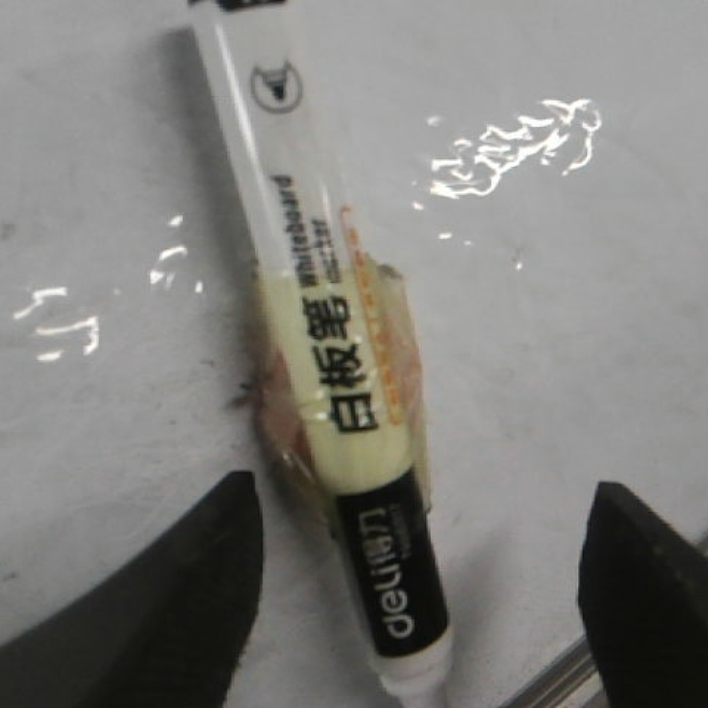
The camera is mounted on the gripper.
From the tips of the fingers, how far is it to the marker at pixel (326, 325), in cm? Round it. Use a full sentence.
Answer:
The distance from the fingertips to the marker at pixel (326, 325) is 4 cm.
